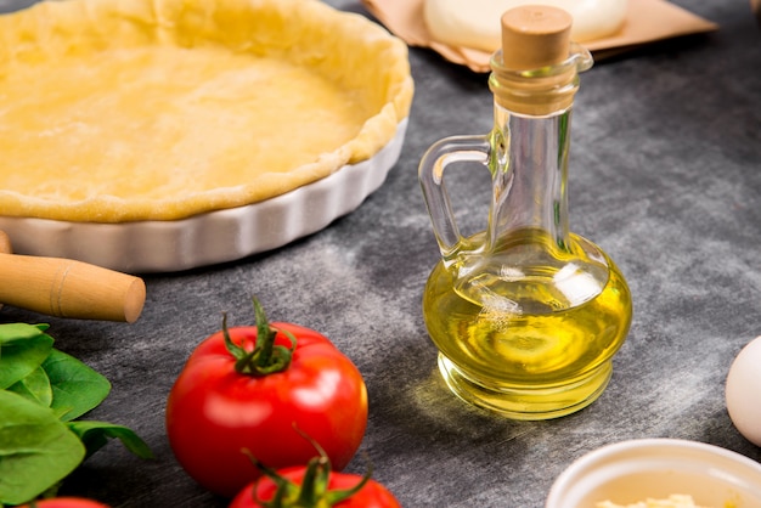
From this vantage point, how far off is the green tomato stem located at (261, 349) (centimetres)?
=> about 56.3 centimetres
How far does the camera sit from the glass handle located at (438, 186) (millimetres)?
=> about 630 millimetres
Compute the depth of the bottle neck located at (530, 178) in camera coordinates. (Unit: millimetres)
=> about 611 millimetres
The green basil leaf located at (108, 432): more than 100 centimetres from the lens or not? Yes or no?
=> no
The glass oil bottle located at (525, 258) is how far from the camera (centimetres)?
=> about 62.4 centimetres
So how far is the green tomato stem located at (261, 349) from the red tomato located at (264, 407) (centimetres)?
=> about 2.2 centimetres
